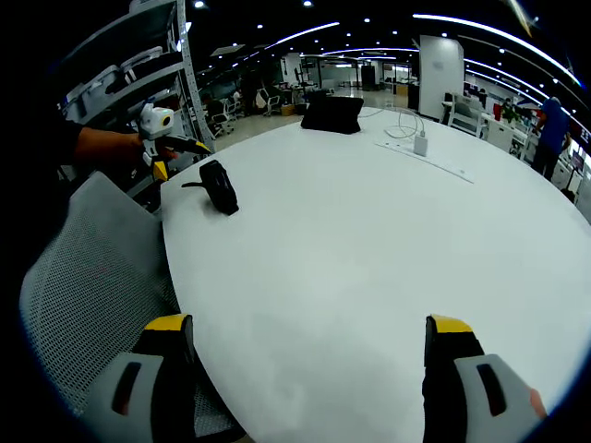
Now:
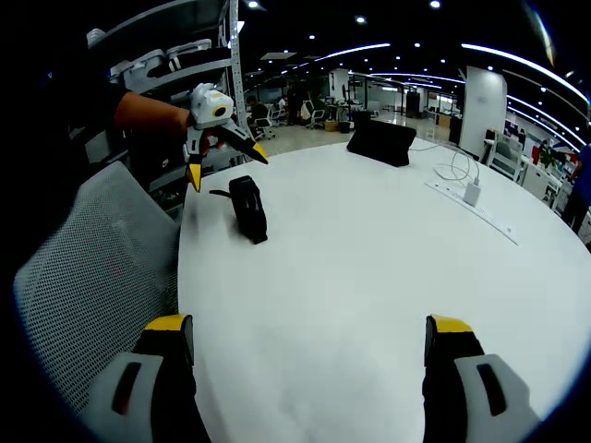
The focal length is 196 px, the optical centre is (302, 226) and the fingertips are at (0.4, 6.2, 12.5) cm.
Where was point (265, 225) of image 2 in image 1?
[235, 198]
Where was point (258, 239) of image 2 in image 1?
[231, 211]
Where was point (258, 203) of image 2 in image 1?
[226, 180]
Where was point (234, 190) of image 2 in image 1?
[204, 174]
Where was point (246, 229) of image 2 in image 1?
[219, 204]
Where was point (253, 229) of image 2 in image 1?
[225, 204]
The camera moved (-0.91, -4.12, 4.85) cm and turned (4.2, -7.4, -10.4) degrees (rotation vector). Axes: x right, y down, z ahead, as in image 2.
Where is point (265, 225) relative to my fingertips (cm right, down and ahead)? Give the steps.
In image 1: (235, 198)
Lens distortion: too large to triangulate
Depth by eye ~ 30.8 cm
Right of the camera = (x - centre x) * depth / focal length = (265 - 302) * 30.8 / 196 = -5.8 cm
Down from the camera = (y - centre y) * depth / focal length = (225 - 226) * 30.8 / 196 = -0.2 cm
Offset = (right, down, depth) - fingertips = (-5.8, -0.2, 30.8) - (0.4, 6.2, 12.5) = (-6.2, -6.4, 18.3) cm
Between the fingers? no
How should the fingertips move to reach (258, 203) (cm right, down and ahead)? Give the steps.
In image 1: (226, 180)
Lens distortion: too large to triangulate
Depth by eye ~ 29.8 cm
Right of the camera ~ -7.0 cm
Down from the camera ~ -3.6 cm
Offset = (right, down, depth) - fingertips = (-7.0, -3.6, 29.8) - (0.4, 6.2, 12.5) = (-7.4, -9.8, 17.3) cm
Between the fingers? no
